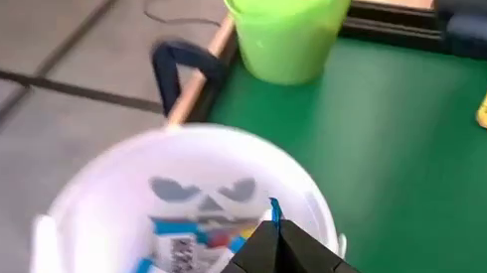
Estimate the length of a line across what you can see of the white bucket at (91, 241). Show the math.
True size ≈ 14.7 cm
Opposite edges: (35, 232), (312, 181)
Size in pixels = √((312 − 35)² + (232 − 181)²) = 282 px
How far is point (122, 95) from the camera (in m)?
1.60
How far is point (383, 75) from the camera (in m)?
0.40
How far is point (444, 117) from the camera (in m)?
0.36
